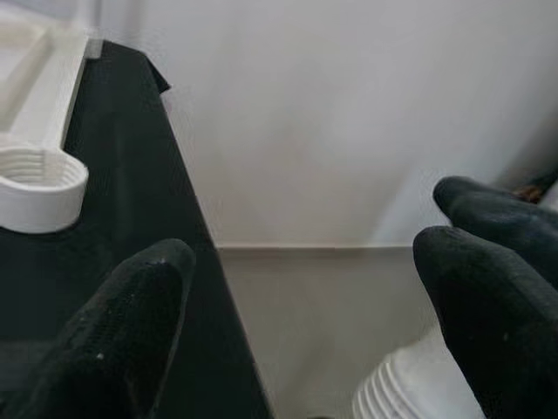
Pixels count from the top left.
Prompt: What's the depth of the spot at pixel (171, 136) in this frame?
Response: 421 millimetres

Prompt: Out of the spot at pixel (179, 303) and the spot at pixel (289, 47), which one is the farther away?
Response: the spot at pixel (289, 47)

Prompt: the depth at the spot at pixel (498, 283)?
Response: 70 millimetres

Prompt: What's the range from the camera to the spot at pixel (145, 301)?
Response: 71 millimetres

